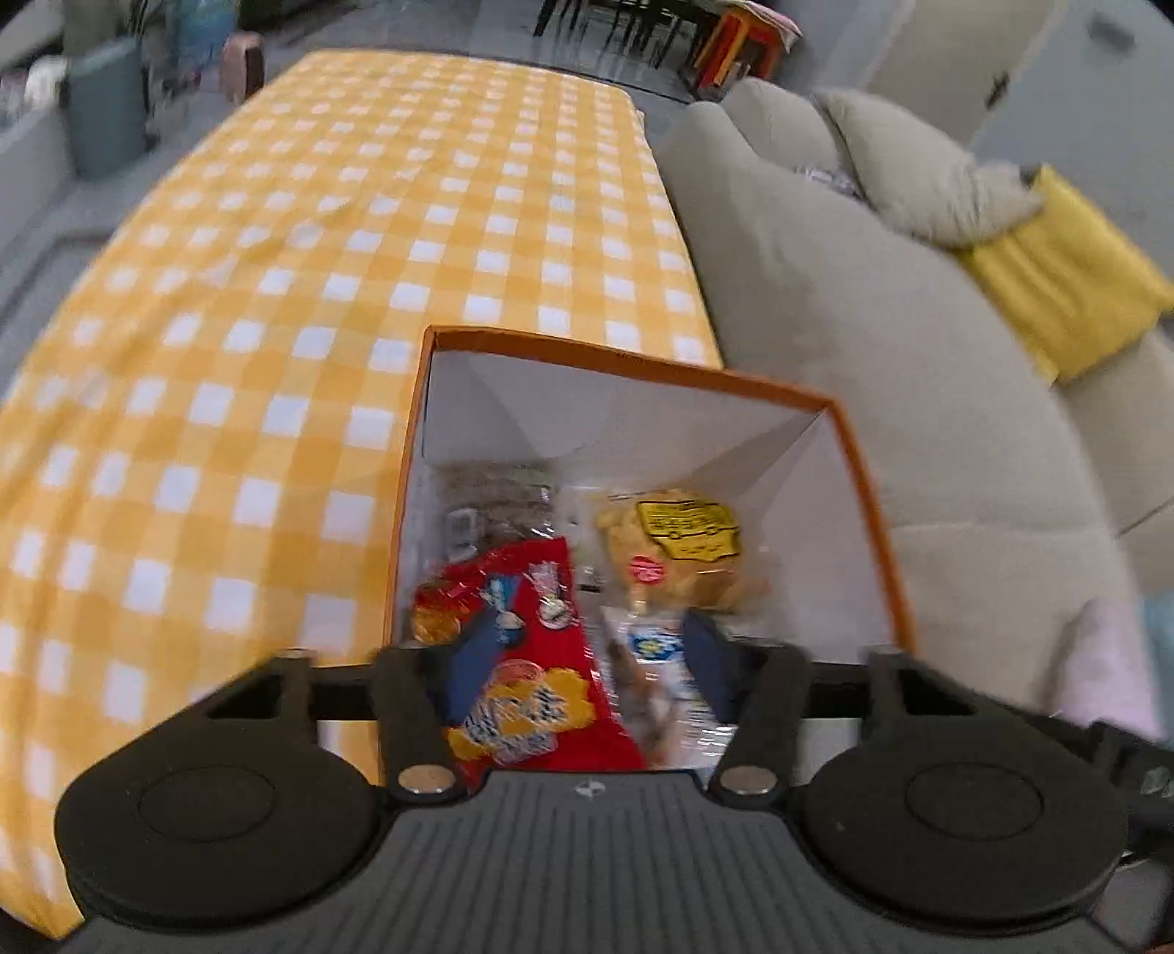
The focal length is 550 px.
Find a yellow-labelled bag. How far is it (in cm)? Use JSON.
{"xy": [679, 547], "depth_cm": 27.7}
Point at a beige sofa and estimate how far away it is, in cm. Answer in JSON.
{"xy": [881, 309], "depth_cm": 59.1}
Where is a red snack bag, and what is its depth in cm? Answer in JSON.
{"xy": [540, 661], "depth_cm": 22.4}
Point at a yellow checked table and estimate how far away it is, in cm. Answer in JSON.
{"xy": [331, 243], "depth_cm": 37.3}
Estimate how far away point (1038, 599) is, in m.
0.409
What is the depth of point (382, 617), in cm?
25.2
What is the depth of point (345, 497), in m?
0.277
